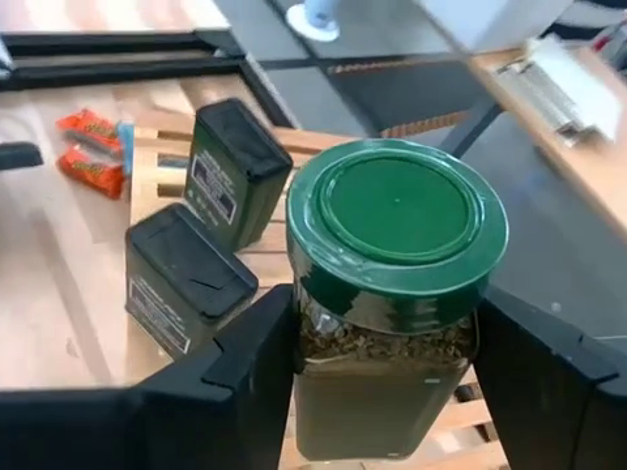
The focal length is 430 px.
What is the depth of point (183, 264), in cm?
17.9
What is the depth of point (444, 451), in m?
0.44
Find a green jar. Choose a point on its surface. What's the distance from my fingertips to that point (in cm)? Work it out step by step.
Where the fingertips would meet: at (380, 306), depth ≈ 10.9 cm
Green jar: at (399, 222), depth ≈ 8.3 cm
Forward = object depth - fingertip depth = 8.3 - 10.9 = -2.6 cm
Right of the fingertips ≈ 0.1 cm
Down from the fingertips ≈ -2.1 cm
Total distance = sqrt(forward^2 + right^2 + down^2) = sqrt((-2.6)^2 + 0.1^2 + (-2.1)^2) = 3.3 cm
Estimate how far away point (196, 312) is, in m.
0.17
